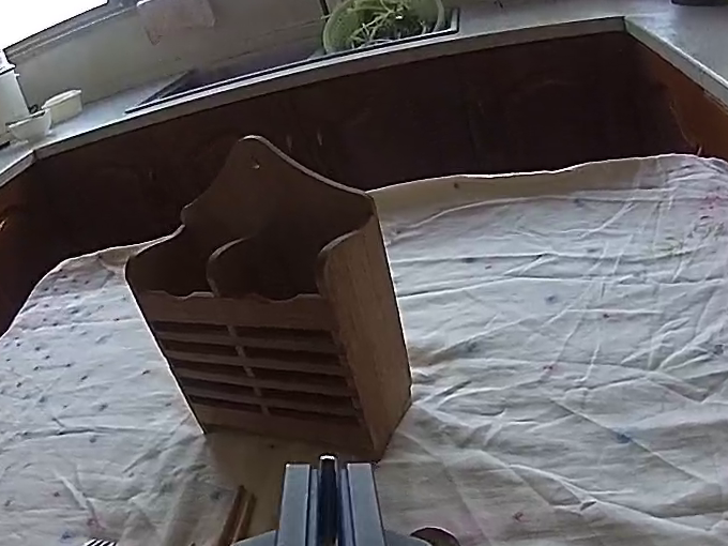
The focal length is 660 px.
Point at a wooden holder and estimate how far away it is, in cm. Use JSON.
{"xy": [272, 315], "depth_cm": 36.2}
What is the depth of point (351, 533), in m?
0.10
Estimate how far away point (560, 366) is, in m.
0.41
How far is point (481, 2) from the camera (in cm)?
153.6
